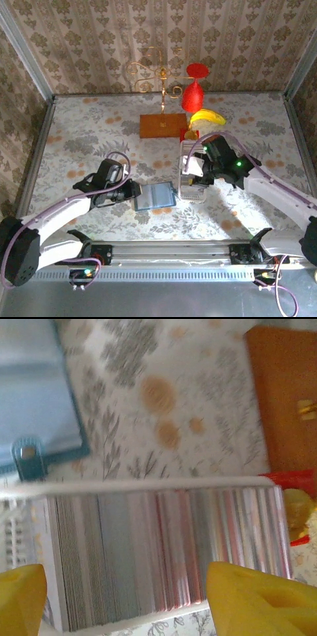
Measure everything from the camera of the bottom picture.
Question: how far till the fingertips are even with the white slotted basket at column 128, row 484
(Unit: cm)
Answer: 10.6

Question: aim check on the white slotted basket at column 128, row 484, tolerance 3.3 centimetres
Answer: Yes

